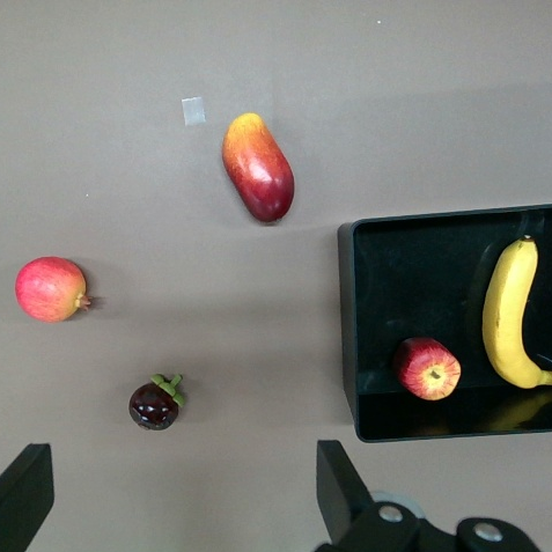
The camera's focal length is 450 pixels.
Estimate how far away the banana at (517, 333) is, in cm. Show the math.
Real size ~ 16.8 cm
Opposite edges: (502, 252), (527, 387)
Size in the image = sqrt((527 - 502)**2 + (387 - 252)**2) = 137 px
Distance = focal length * real size / size in the image = 450 * 16.8 / 137 = 55.2 cm
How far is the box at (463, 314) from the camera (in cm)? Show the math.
Real size ~ 25.4 cm
Opposite edges: (458, 213), (470, 436)
Size in the image = sqrt((470 - 458)**2 + (436 - 213)**2) = 223 px
Distance = focal length * real size / size in the image = 450 * 25.4 / 223 = 51.3 cm
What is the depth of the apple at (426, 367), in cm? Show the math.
Real size ~ 6.4 cm
Opposite edges: (408, 389), (444, 346)
Size in the image = sqrt((444 - 408)**2 + (389 - 346)**2) = 56 px
Distance = focal length * real size / size in the image = 450 * 6.4 / 56 = 51.4 cm
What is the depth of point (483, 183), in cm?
52.2
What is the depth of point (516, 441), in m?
0.583
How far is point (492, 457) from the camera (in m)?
0.587
